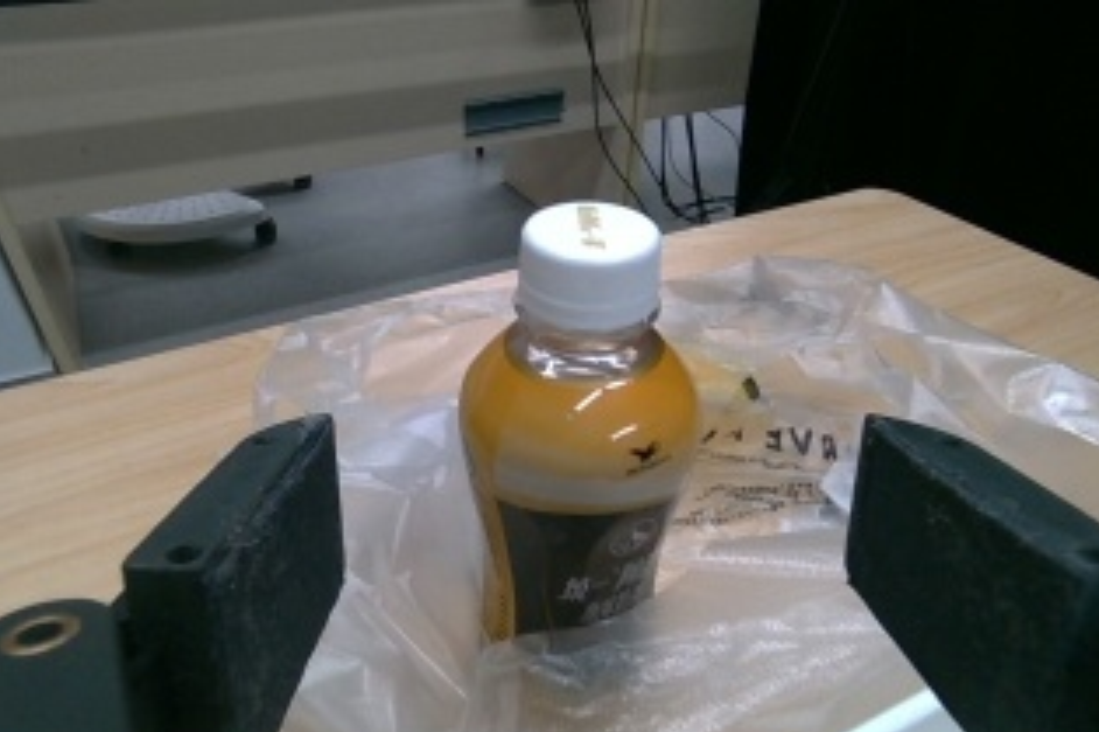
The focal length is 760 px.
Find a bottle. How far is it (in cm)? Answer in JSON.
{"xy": [579, 408], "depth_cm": 16.4}
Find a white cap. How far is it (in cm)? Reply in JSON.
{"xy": [589, 239], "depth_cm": 15.5}
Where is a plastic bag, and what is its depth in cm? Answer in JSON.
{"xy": [582, 730], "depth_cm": 15.4}
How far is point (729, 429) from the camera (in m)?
0.327
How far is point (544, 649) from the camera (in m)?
0.170
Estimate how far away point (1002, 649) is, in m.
0.074
